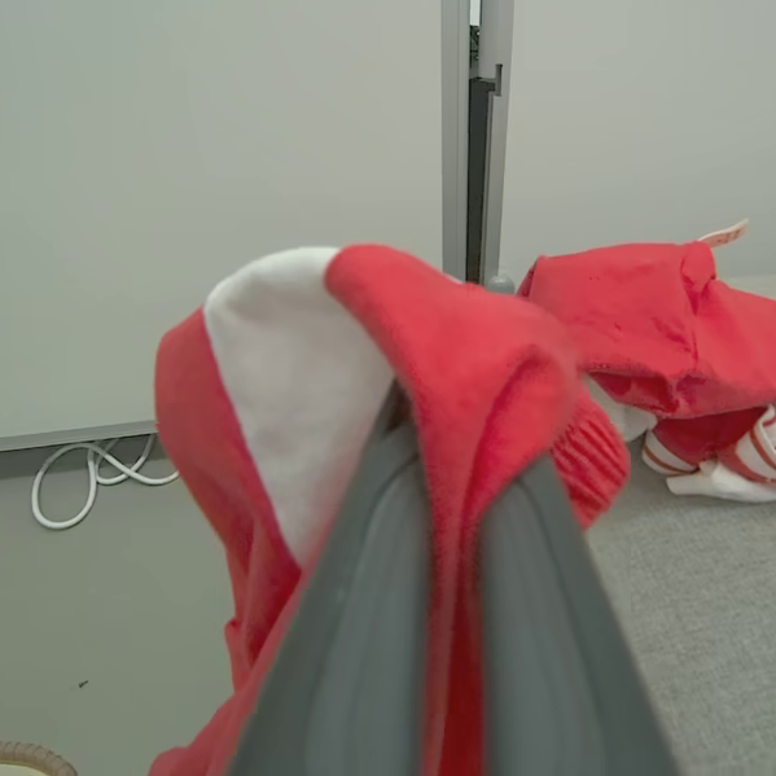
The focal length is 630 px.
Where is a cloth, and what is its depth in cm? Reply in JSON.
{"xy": [732, 365], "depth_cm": 25.9}
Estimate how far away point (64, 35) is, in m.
0.599
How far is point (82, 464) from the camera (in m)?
0.851
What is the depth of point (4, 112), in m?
0.619
